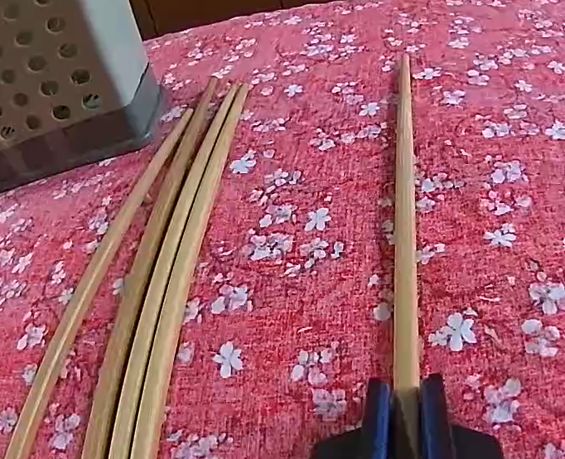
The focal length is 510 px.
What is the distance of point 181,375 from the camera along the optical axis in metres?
0.15

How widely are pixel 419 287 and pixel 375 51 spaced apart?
0.16 meters

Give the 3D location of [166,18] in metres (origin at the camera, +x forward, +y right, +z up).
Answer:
(1.363, -0.356, 0.598)

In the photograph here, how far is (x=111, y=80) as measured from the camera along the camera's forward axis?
0.722 feet

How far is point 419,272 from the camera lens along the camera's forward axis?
15.0 centimetres

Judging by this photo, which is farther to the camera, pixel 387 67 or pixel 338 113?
pixel 387 67

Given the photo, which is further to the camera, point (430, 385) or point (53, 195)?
point (53, 195)

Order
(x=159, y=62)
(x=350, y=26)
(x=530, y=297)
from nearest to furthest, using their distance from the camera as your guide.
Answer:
(x=530, y=297) < (x=350, y=26) < (x=159, y=62)

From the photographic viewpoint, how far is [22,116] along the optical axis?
0.746ft

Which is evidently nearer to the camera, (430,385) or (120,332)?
(430,385)

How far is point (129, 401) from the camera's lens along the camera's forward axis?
140 millimetres

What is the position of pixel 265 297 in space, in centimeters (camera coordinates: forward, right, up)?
(15.8, -0.5, -2.1)

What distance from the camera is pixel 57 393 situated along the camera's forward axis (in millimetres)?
153

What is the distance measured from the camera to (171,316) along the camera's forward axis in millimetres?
158

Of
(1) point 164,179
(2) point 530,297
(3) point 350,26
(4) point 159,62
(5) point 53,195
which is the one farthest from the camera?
(4) point 159,62

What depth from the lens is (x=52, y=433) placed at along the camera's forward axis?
143 mm

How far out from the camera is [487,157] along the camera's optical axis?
18.0cm

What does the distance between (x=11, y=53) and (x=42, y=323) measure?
121 millimetres

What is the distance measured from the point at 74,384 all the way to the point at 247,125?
0.439ft

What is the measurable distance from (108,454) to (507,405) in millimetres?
111

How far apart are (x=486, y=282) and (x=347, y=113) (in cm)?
10.8

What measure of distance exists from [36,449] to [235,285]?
87mm

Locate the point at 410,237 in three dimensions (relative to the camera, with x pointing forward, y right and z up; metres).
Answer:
(0.158, 0.040, -0.002)
